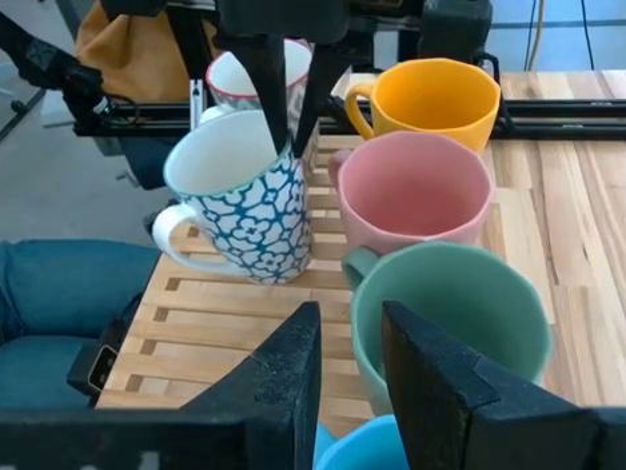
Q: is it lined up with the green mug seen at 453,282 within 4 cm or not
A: no
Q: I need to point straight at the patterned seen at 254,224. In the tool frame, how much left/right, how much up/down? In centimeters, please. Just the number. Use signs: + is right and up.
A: (-4.8, -2.7)
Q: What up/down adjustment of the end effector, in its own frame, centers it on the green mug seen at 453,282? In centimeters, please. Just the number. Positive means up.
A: -4.6
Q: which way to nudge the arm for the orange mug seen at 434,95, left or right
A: right
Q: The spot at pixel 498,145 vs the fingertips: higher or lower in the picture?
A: higher
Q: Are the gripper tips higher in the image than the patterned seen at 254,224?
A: no
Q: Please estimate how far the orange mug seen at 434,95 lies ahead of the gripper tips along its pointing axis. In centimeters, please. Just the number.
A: 25.6
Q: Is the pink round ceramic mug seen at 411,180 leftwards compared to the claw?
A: no
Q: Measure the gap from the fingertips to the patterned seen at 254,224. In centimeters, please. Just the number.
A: 16.4
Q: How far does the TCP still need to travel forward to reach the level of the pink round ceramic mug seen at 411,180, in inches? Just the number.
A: 7.6
